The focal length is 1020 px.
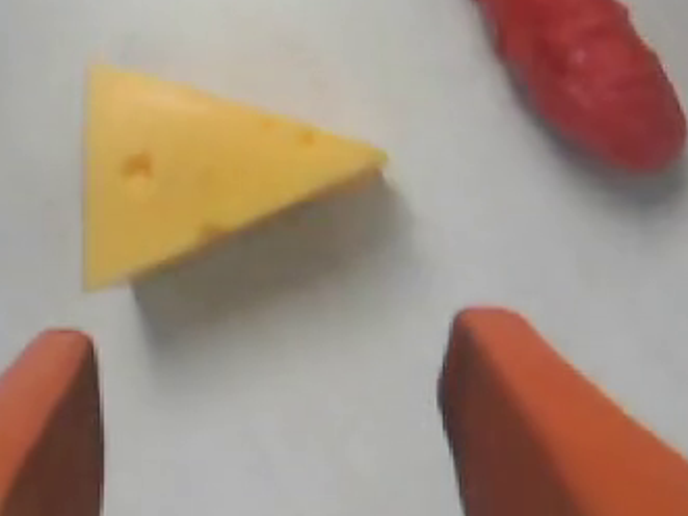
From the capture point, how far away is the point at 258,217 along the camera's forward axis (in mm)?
221

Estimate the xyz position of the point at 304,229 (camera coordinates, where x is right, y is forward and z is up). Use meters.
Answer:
(-0.010, 0.256, 0.007)

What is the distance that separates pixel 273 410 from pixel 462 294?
0.054 meters

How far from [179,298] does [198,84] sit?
0.055 m

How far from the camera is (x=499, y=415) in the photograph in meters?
0.105

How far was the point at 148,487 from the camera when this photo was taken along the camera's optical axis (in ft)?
0.840

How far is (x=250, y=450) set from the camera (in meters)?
0.255

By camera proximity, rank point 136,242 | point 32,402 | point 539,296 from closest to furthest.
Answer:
point 32,402 → point 136,242 → point 539,296

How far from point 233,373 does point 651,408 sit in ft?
0.320

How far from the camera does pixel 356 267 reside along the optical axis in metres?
0.254

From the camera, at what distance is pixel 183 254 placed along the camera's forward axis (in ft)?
0.748

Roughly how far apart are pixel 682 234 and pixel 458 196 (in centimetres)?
5.2

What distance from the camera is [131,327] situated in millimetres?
258

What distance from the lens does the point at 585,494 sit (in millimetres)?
85

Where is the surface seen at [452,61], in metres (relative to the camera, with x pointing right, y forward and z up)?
(0.027, 0.255, 0.049)

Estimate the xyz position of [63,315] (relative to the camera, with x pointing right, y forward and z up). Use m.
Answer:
(-0.071, 0.260, -0.015)

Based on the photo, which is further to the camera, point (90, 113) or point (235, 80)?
point (235, 80)

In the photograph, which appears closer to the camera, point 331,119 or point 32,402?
point 32,402

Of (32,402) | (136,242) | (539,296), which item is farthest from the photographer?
(539,296)

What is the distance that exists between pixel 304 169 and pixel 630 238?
83mm

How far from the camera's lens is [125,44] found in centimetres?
26.1

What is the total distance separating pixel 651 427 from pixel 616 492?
0.565 feet

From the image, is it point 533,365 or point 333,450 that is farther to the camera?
point 333,450
